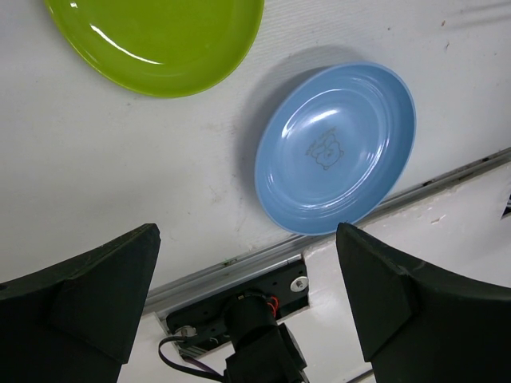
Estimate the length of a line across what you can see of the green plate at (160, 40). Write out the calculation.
Actual size ~ 12.7 cm
Edges: (74, 49), (249, 49)
Size in pixels = 249 - 74 = 175 px
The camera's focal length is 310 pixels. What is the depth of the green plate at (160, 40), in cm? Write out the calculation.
Distance = focal length * actual size / size in pixels = 310 * 12.7 / 175 = 22.5 cm
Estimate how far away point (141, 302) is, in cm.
12.7
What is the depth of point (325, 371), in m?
0.633
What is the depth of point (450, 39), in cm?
34.2
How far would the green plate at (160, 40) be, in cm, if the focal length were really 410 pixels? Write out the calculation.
Distance = focal length * actual size / size in pixels = 410 * 12.7 / 175 = 29.8 cm
